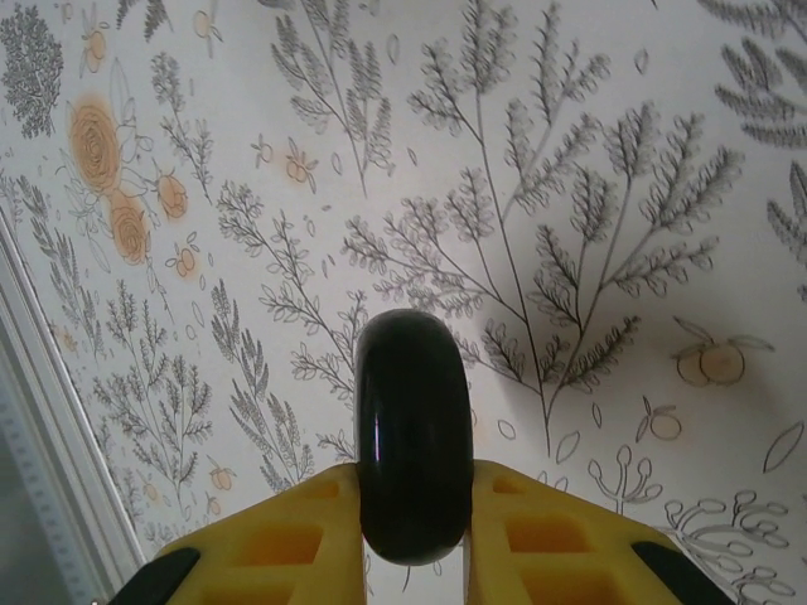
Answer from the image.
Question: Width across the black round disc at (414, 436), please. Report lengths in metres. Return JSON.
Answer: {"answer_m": 0.020}

